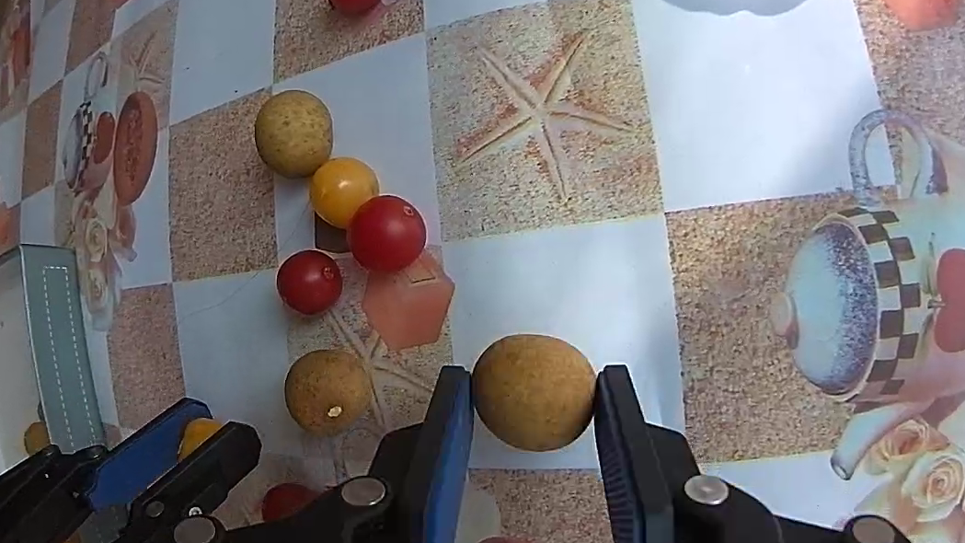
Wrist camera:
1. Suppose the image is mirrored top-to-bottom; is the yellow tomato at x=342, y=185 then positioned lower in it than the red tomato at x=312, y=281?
Yes.
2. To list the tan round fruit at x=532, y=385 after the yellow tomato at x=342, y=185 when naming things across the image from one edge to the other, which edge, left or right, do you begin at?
Left.
